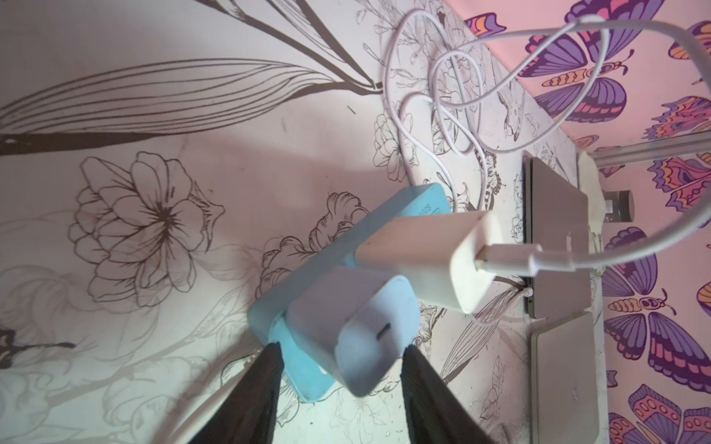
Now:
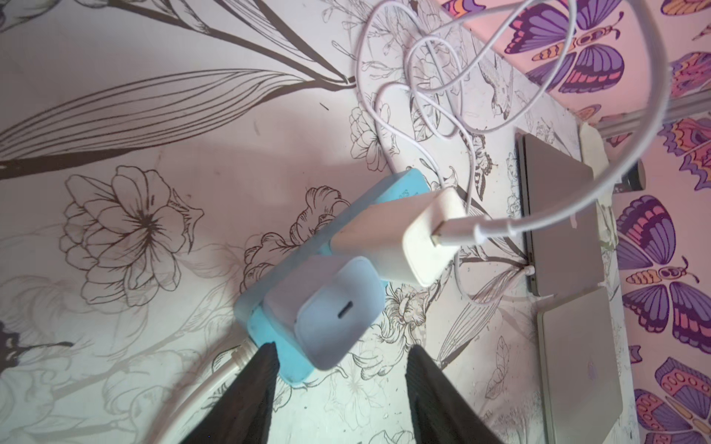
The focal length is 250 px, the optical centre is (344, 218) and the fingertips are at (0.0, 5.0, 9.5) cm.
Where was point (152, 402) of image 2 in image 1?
[156, 412]
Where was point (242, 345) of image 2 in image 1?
[254, 354]
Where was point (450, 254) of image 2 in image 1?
[488, 278]
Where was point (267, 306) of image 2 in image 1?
[290, 318]
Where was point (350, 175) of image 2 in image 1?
[370, 183]
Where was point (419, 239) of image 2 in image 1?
[464, 263]
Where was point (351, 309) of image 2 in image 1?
[388, 331]
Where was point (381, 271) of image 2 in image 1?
[419, 292]
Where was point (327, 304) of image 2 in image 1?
[367, 325]
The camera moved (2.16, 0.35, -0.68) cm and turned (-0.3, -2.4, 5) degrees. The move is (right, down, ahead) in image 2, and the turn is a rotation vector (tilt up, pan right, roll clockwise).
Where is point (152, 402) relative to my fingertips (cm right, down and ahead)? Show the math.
In image 1: (156, 412)
Lens distortion: small
With the camera's turn undone = (156, 412) rotated by (0.3, 2.4, -5) degrees = (189, 419)
Parallax in x = 189 − 152 = 37 px
Pixels from centre = 189 − 344 = -155 px
Depth = (focal length × move right − pixels from centre × move ahead) / parallax = (250 × 2.16 − (-155) × (-0.68)) / 37 = (540 − 105.4) / 37 = 434.6 / 37 = 11.7 cm
Right of the camera ≈ -9.0 cm
Down from the camera ≈ 8.1 cm
Offset = (right, down, depth) − fingertips = (-9.0, 8.1, 11.7) − (0.0, 5.0, 9.5) = (-9.0, 3.1, 2.2) cm
Would the fingertips close on that exact spot? no
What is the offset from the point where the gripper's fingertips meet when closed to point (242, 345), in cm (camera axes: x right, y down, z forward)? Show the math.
In image 1: (254, 354)
Lens distortion: small
With the camera's turn undone = (254, 354) rotated by (0.3, 2.4, -5) degrees = (278, 357)
Parallax in x = 278 − 242 = 36 px
Pixels from centre = 278 − 344 = -66 px
Depth = (focal length × move right − pixels from centre × move ahead) / parallax = (250 × 2.16 − (-66) × (-0.68)) / 36 = (540 − 44.88) / 36 = 495.12 / 36 = 13.8 cm
Right of the camera ≈ -5.6 cm
Down from the camera ≈ 6.6 cm
Offset = (right, down, depth) − fingertips = (-5.6, 6.6, 13.8) − (0.0, 5.0, 9.5) = (-5.6, 1.6, 4.3) cm
Would the fingertips close on that exact spot? no
